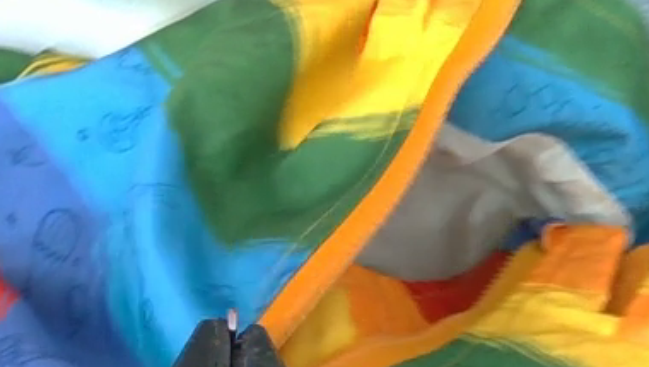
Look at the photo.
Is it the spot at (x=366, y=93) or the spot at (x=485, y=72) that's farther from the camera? spot at (x=485, y=72)
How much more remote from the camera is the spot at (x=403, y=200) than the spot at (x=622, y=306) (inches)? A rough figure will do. 2
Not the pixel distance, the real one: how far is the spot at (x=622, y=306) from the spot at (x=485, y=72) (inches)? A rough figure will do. 4
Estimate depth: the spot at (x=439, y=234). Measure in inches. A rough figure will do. 12
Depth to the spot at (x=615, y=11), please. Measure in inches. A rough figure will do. 11
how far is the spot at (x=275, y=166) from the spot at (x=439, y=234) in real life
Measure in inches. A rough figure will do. 4
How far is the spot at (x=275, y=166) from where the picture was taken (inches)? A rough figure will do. 9
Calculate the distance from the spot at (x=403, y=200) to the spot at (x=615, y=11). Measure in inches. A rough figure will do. 4
